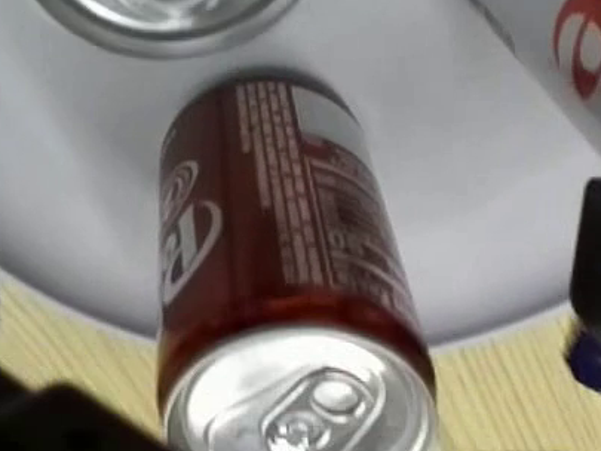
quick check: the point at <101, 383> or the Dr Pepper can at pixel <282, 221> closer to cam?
the Dr Pepper can at pixel <282, 221>

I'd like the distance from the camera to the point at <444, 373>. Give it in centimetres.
36.6 centimetres

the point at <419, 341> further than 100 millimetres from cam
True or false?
true

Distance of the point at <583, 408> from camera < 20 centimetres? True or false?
false

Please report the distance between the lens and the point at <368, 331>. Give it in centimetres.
21.9 centimetres

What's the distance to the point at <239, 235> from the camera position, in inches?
9.3 inches

